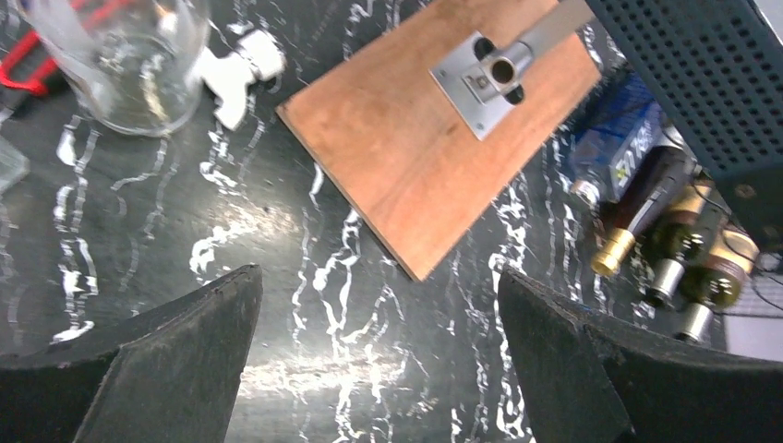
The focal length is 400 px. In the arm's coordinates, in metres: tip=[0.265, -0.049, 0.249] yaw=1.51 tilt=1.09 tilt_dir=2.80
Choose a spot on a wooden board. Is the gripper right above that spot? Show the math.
Wooden board: pixel (373, 120)
Where the gripper would land: (259, 277)
Error right in the picture ≈ 0.103 m
Error up in the picture ≈ 0.160 m
Picture right, in the arm's axes = (cos(yaw), sin(yaw)) = (cos(1.51), sin(1.51)) = (0.061, 0.998)
Picture up, in the arm's axes = (-sin(yaw), cos(yaw)) = (-0.998, 0.061)
Move = error right × picture right + error up × picture up = 0.103 × (0.061, 0.998) + 0.160 × (-0.998, 0.061) = (-0.153, 0.113) m
New position = tip + move = (0.265, -0.049) + (-0.153, 0.113) = (0.112, 0.064) m
Length of the move = √((-0.153)² + 0.113²) = 0.190 m
Lined up (within 0.02 m)? 0.190 ≥ 0.02, so no
